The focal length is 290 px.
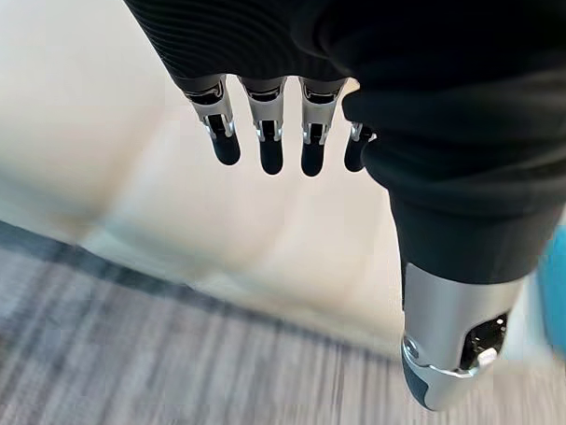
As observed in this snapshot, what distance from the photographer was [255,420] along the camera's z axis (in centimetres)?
68.0

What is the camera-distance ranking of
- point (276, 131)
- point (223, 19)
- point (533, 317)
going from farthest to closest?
1. point (533, 317)
2. point (276, 131)
3. point (223, 19)

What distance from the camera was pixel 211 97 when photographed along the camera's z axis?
0.12 metres

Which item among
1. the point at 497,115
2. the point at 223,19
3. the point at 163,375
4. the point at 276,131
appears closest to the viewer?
the point at 497,115

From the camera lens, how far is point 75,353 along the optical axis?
512 millimetres

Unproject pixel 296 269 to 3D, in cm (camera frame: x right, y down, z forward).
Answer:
(2.1, 8.2, 41.3)

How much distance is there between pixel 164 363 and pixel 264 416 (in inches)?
11.55

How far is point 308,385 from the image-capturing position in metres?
0.76

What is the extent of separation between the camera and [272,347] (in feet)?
2.35

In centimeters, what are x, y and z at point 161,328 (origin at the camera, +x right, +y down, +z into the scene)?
(-25.1, 24.1, 60.2)

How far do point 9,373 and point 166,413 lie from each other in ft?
0.90

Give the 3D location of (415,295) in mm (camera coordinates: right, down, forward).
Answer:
(36, 22, 76)

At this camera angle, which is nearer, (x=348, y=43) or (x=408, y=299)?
(x=348, y=43)

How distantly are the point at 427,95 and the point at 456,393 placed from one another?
8.6 cm

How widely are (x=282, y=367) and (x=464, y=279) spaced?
765 mm

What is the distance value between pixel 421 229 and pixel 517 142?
0.076ft

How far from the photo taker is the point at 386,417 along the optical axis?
861mm

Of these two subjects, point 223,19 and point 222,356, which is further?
point 222,356

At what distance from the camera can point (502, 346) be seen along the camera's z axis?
74 millimetres

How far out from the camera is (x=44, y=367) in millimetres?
481

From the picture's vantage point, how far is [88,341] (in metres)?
0.53

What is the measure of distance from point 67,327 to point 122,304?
0.09m

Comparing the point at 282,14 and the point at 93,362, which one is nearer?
the point at 282,14
